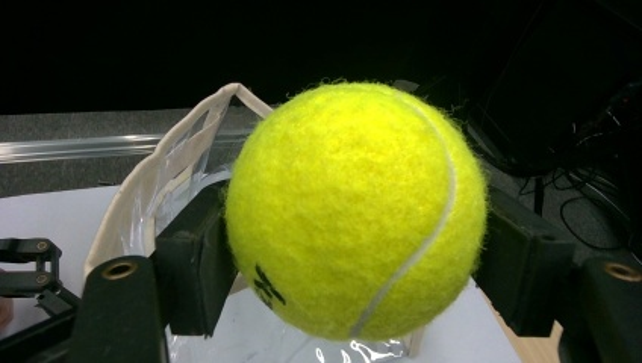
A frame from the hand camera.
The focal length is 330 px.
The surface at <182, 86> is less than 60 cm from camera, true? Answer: No.
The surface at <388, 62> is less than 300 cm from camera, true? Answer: Yes.
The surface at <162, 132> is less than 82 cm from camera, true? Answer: No.
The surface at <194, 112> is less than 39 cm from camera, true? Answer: Yes.
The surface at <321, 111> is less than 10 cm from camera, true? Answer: Yes.
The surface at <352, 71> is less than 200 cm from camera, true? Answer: Yes.
